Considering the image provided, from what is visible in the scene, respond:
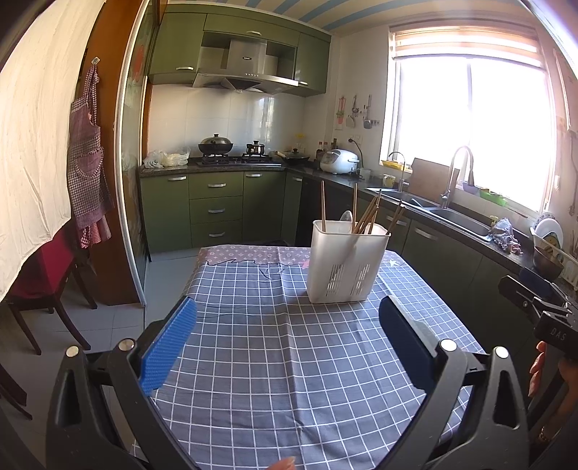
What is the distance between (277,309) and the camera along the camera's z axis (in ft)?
1.328

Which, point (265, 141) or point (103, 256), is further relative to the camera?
point (265, 141)

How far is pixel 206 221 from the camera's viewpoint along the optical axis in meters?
1.792

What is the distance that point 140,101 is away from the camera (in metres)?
1.221

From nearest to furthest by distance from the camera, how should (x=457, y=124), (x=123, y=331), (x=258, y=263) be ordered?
1. (x=258, y=263)
2. (x=123, y=331)
3. (x=457, y=124)

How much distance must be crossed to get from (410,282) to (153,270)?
1.793m

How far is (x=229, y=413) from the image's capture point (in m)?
0.205

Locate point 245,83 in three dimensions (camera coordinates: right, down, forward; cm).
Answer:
(-38.0, -140.3, 165.8)

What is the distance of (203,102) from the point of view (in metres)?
1.787

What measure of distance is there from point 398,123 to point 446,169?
641 millimetres

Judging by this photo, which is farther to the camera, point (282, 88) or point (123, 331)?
point (282, 88)

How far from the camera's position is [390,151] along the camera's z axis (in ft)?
5.441

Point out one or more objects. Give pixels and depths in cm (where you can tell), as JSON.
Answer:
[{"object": "pale spoon", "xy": [346, 217], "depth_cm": 42.3}, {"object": "blue checked tablecloth", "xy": [289, 362], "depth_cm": 29.5}, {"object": "red chair", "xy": [40, 275]}, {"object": "white slotted utensil holder", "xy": [345, 263], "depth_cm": 39.1}]

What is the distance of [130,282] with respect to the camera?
111.1 centimetres

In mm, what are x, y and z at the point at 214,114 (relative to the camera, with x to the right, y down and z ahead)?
(-728, -1223, 1891)

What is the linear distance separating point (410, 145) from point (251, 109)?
5.250ft

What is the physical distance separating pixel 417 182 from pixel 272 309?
1.418 meters

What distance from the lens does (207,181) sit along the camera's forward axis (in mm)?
1654
